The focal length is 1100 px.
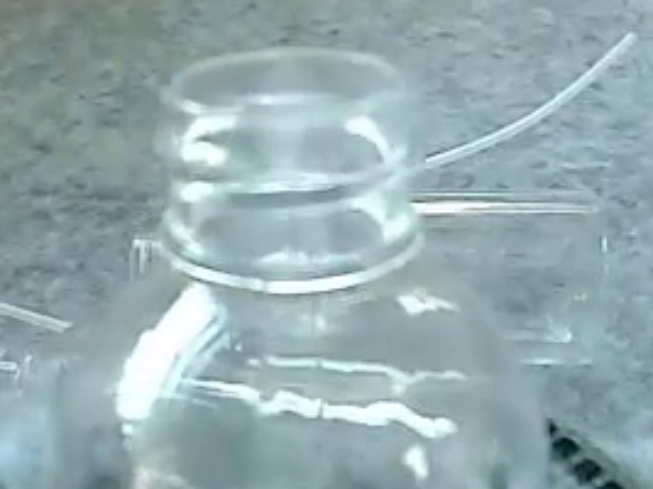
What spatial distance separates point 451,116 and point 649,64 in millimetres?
71

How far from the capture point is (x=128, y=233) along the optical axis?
31.1cm

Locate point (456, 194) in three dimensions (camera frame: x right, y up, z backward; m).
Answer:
(0.037, 0.014, -0.326)

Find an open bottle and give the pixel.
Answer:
(302, 257)

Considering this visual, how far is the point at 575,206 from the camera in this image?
32.2 cm

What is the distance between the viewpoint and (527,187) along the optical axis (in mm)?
329

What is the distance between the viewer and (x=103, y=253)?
0.999ft

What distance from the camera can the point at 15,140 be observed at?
1.133 feet

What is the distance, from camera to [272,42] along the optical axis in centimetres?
39.0

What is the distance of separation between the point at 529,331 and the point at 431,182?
64 millimetres

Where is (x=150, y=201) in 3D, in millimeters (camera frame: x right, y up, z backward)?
(-52, 13, -323)

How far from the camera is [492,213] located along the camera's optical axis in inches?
12.58

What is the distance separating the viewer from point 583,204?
0.323 m
